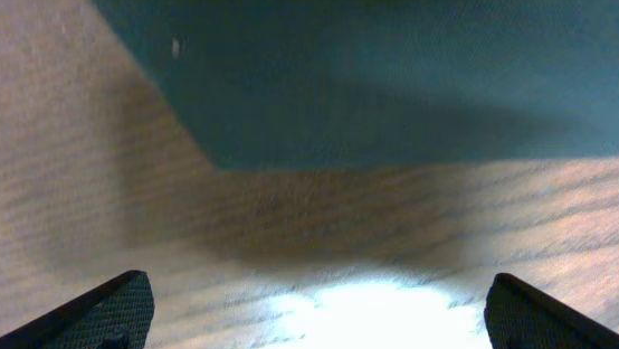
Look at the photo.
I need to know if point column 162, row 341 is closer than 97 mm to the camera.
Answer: No
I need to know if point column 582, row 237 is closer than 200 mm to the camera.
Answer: Yes
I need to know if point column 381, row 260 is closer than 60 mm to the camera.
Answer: No
